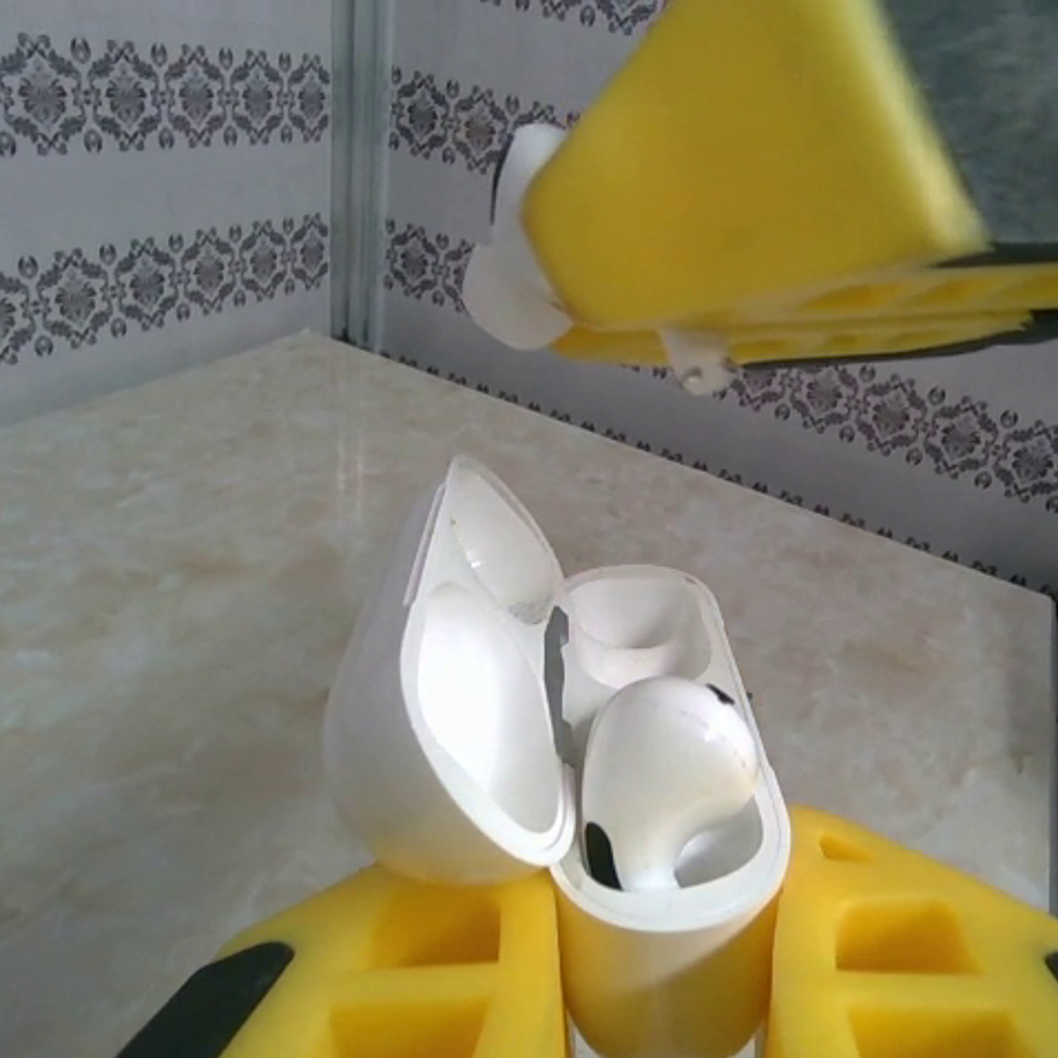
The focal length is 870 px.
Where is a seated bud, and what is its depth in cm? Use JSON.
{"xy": [671, 764], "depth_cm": 7.2}
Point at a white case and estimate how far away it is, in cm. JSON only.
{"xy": [665, 897], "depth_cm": 7.0}
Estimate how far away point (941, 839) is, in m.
0.43
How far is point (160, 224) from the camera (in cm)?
66.2
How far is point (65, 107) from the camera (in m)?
0.57
